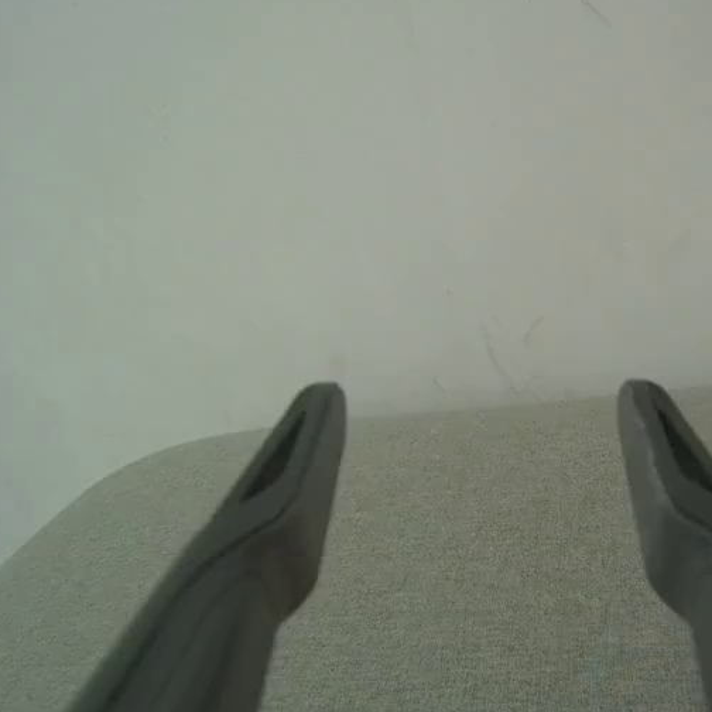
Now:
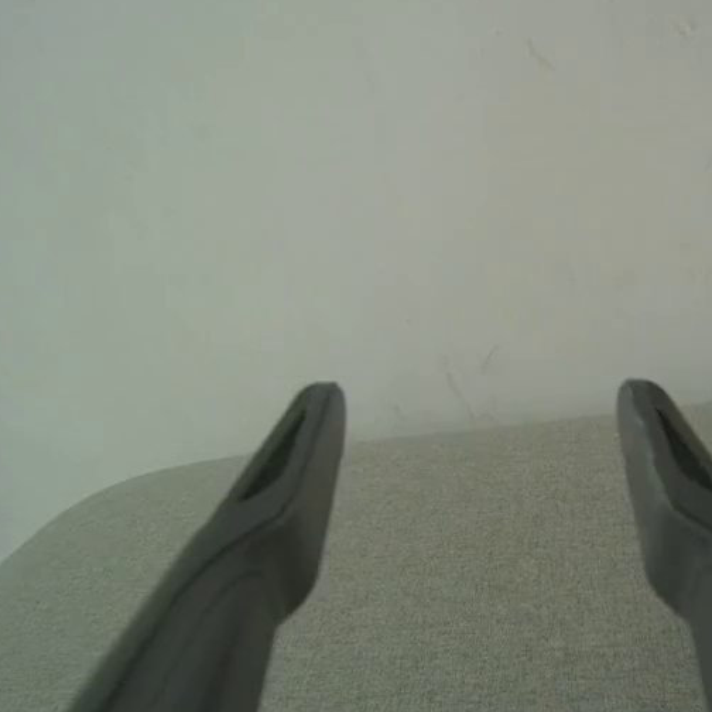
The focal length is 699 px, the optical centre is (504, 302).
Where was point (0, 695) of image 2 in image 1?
[29, 670]
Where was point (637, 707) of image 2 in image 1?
out of view
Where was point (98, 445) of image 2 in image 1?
[136, 413]
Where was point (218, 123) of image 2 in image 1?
[252, 83]
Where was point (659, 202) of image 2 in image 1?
out of view
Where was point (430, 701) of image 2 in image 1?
[473, 697]
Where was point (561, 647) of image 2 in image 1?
[615, 643]
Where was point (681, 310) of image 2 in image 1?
out of view
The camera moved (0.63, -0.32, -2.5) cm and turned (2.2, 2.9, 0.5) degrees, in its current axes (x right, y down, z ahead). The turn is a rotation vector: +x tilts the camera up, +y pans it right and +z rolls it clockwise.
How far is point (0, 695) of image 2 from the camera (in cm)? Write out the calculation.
Same point in image 1: (29, 670)
Lens distortion: too large to triangulate
Depth ≈ 31.6 cm
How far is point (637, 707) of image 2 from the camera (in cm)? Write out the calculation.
Same point in image 1: out of view, so can't triangulate
Depth ≈ 23.7 cm
